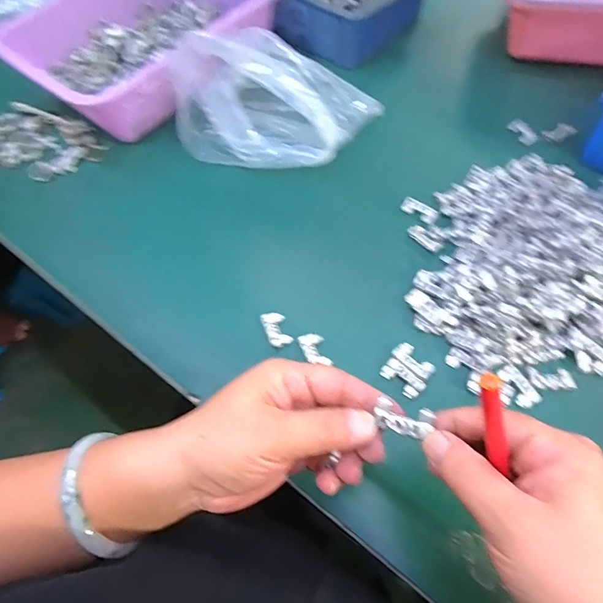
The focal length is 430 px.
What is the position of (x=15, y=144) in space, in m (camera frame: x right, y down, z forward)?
(-0.340, -0.186, 0.507)

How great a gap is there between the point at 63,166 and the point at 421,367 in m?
0.440

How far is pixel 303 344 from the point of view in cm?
35.6

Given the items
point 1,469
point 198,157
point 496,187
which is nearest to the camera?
point 1,469

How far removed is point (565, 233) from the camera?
35.5 cm

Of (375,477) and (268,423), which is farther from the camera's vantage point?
(375,477)

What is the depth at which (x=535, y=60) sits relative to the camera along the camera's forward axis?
51.9 centimetres

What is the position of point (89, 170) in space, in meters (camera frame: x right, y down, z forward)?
(-0.243, -0.151, 0.490)

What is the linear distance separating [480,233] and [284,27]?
389 millimetres

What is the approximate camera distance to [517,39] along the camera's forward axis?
0.503 metres

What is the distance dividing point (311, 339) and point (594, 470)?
219mm

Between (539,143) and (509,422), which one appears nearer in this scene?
(509,422)

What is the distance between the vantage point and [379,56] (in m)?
0.548

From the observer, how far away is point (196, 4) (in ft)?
1.925

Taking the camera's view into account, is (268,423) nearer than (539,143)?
Yes

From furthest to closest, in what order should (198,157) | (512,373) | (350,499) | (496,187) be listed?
(198,157) > (496,187) > (350,499) > (512,373)

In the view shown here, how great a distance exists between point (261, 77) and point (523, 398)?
40.4 cm

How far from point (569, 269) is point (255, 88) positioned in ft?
1.240

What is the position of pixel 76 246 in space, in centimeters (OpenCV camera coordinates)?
(-27.5, -6.8, 52.2)

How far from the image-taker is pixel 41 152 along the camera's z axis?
0.502 m

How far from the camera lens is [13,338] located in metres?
1.054

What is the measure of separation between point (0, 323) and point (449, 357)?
1053 millimetres

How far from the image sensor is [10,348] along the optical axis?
1.091 m
